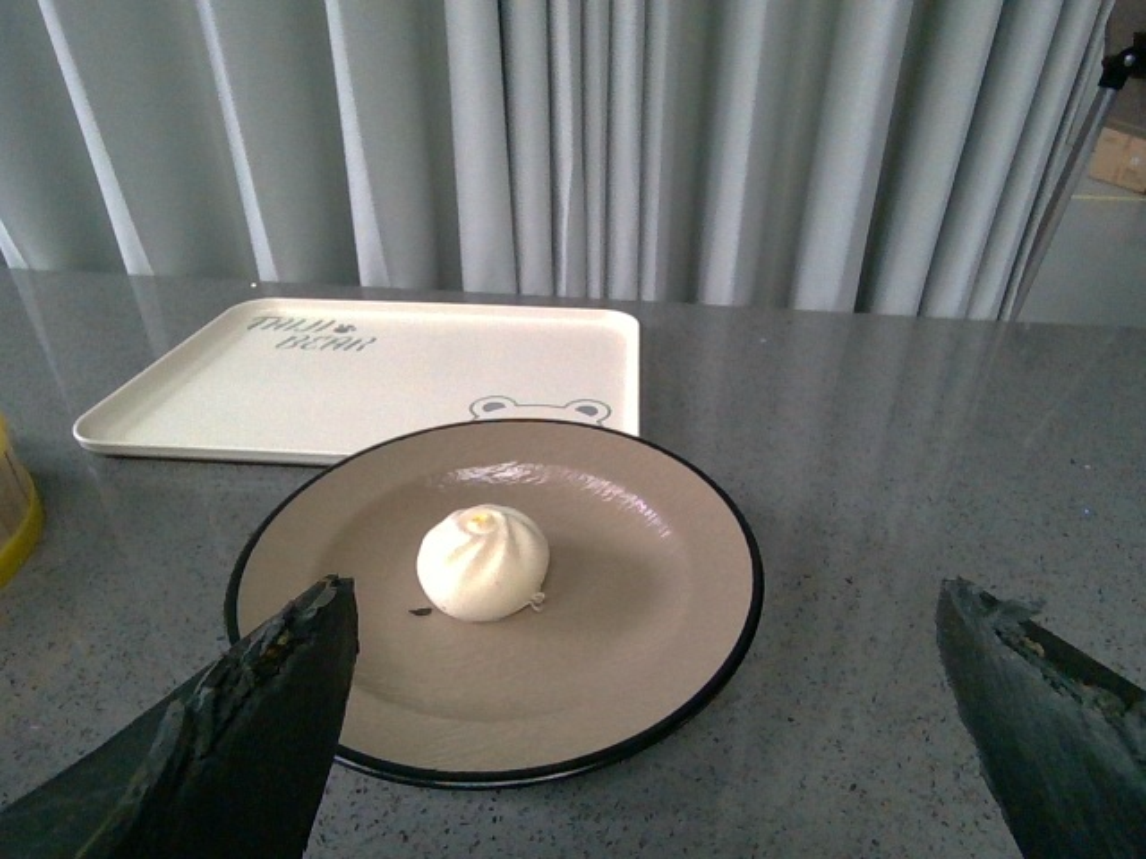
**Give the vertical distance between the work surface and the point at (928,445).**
0.000 m

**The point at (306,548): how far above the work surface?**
0.039 m

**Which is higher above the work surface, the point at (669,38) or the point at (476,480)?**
The point at (669,38)

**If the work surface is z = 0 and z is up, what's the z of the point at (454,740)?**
0.036 m

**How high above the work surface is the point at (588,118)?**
0.171 m

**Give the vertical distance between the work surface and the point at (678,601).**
0.033 m

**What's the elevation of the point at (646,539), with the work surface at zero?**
0.030 m

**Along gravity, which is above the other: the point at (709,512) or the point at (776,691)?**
The point at (709,512)

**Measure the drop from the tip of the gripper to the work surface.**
0.179 m

